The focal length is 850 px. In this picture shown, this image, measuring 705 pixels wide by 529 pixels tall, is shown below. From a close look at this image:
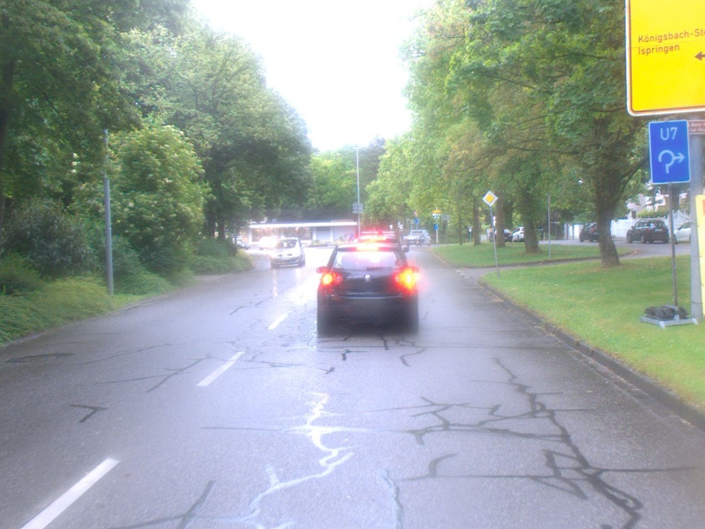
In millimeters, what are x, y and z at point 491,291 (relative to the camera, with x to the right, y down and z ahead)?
(4082, 771, 24647)

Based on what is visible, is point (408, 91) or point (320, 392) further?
point (408, 91)

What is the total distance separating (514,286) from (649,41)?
11734 millimetres

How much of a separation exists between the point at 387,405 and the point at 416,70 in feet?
125

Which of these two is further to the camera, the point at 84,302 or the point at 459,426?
the point at 84,302

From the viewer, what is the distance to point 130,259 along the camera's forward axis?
2798cm

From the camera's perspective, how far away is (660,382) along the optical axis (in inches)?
335

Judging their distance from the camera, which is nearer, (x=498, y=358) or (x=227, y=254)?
(x=498, y=358)

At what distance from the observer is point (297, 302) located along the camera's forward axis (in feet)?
69.5

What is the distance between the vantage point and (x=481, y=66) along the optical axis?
19333 mm

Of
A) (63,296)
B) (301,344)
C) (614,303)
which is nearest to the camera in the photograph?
(301,344)

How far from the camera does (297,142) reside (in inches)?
1868

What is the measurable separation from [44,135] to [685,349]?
52.5 feet

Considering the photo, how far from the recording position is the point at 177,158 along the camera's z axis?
29.3m

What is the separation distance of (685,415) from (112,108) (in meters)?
16.5

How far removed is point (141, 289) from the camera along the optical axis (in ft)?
89.5

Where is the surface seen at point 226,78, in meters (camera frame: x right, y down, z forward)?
(-6.71, -9.44, 45.23)

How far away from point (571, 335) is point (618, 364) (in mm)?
3053

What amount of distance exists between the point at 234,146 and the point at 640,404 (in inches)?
1554

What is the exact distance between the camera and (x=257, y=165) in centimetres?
5143

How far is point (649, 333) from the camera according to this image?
455 inches

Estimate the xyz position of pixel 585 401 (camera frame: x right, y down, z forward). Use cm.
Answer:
(227, 128, 814)

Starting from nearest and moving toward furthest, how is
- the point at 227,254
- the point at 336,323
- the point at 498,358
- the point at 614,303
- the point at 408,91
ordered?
the point at 498,358 → the point at 336,323 → the point at 614,303 → the point at 227,254 → the point at 408,91
